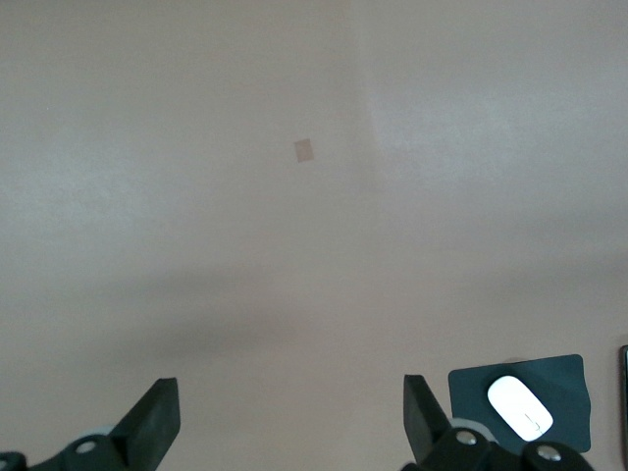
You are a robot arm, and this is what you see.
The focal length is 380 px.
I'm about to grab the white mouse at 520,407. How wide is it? 5.7 cm
